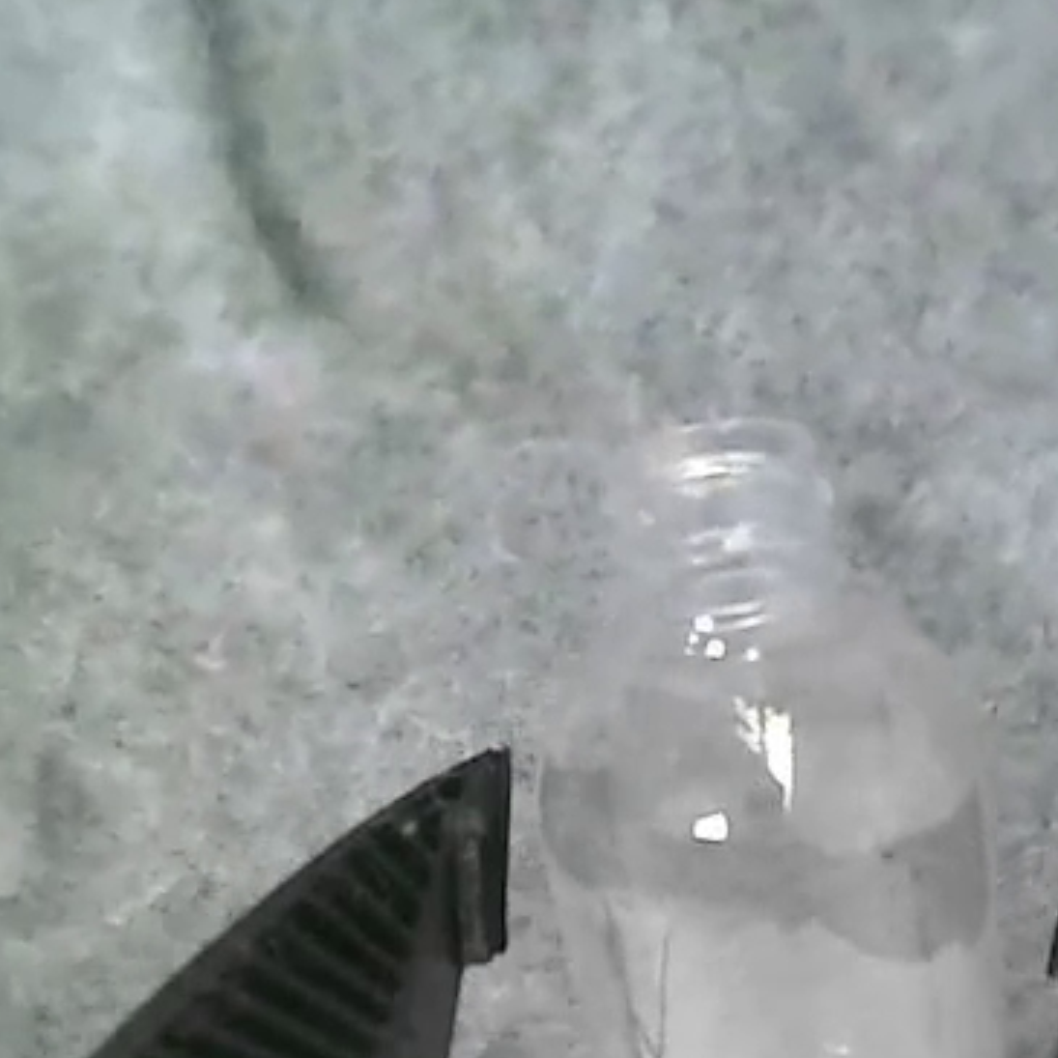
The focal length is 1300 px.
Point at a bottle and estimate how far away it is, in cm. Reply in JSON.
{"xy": [763, 810], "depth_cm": 13.5}
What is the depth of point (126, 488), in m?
0.131
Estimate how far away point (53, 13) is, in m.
0.113
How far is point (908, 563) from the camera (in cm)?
14.0
